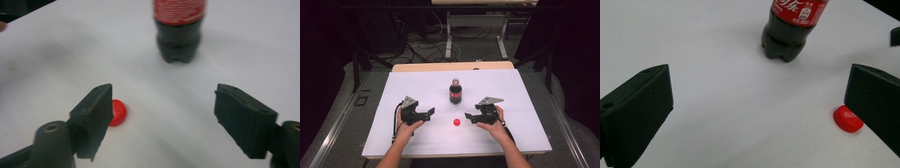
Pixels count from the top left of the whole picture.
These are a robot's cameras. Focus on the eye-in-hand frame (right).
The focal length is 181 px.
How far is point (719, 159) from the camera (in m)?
0.158
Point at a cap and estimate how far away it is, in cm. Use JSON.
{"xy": [848, 119], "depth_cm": 19.9}
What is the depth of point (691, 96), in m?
0.195
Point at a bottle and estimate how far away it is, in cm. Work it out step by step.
Location: (791, 23)
Opposite edges: (772, 4), (818, 20)
Size in pixels = sqrt((818 - 772)^2 + (20 - 4)^2) = 49 px
True size: about 5.8 cm
Distance = focal length * true size / size in pixels = 181 * 5.8 / 49 = 21.4 cm
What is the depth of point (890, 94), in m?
0.070
